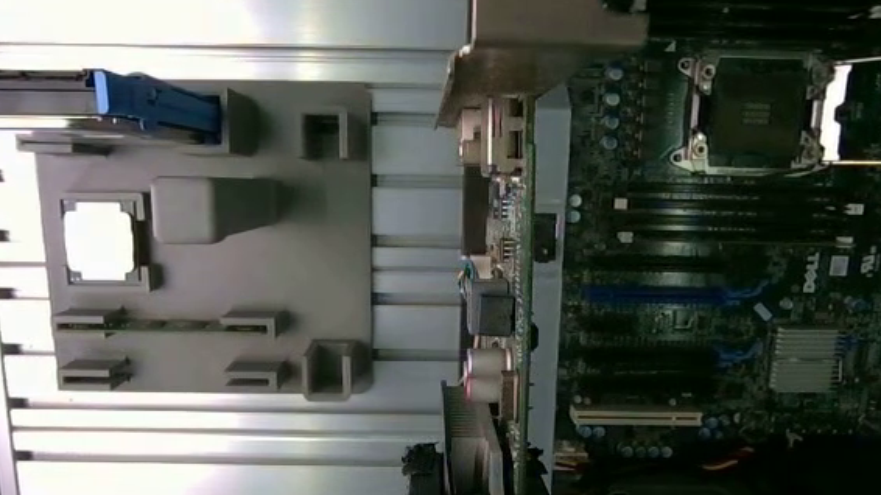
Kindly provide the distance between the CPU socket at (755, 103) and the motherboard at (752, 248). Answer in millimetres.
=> about 91 millimetres
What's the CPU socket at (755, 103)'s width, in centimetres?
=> about 8.3 centimetres
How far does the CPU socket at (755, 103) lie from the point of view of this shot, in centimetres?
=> about 37.7 centimetres
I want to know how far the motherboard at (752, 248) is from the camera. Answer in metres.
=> about 0.395 metres
